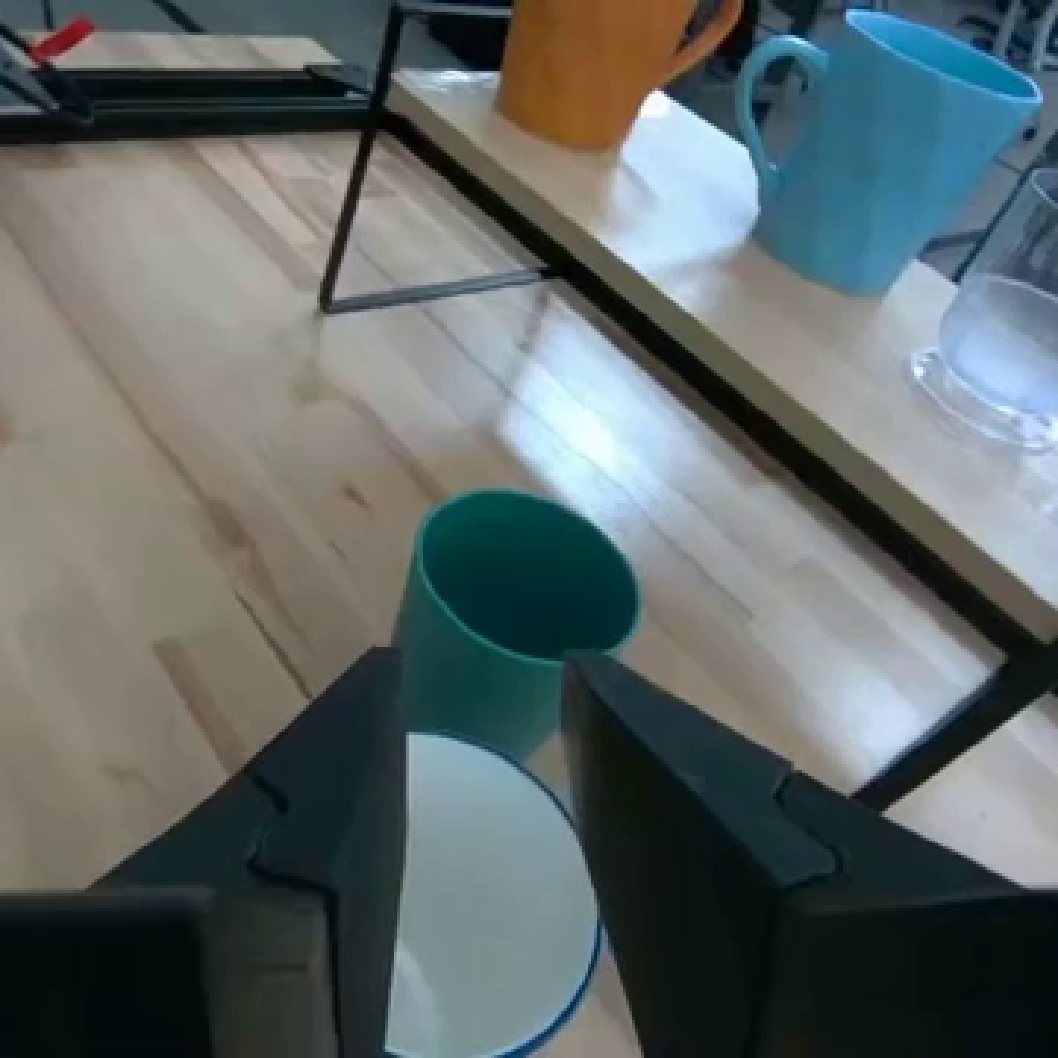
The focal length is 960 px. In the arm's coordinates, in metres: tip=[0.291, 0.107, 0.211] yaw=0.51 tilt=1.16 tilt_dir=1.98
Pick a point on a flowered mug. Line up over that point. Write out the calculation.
Flowered mug: at (483, 880)
Where the gripper would land: below the image
Error right in the image ≈ 0.035 m
Error up in the image ≈ 0.041 m
Image right, in the arm's axes = (cos(yaw), sin(yaw)) = (cos(0.51), sin(0.51)) = (0.873, 0.488)
Image up, in the arm's axes = (-sin(yaw), cos(yaw)) = (-0.488, 0.873)
Move = error right × image right + error up × image up = 0.035 × (0.873, 0.488) + 0.041 × (-0.488, 0.873) = (0.011, 0.053) m
New position = tip + move = (0.291, 0.107) + (0.011, 0.053) = (0.302, 0.160) m
Distance to move = √(0.011² + 0.053²) = 0.054 m
Lined up before moving (within 0.02 m)? 0.054 ≥ 0.02, so no
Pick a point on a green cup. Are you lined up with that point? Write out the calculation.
Green cup: at (509, 612)
Where the gripper would land: below the image
Error right in the image ≈ 0.066 m
Error up in the image ≈ 0.174 m
Image right, in the arm's axes = (cos(yaw), sin(yaw)) = (cos(0.51), sin(0.51)) = (0.873, 0.488)
Image up, in the arm's axes = (-sin(yaw), cos(yaw)) = (-0.488, 0.873)
Move = error right × image right + error up × image up = 0.066 × (0.873, 0.488) + 0.174 × (-0.488, 0.873) = (-0.027, 0.184) m
New position = tip + move = (0.291, 0.107) + (-0.027, 0.184) = (0.264, 0.291) m
Distance to move = √((-0.027)² + 0.184²) = 0.186 m
Lined up (within 0.02 m)? 0.186 ≥ 0.02, so no
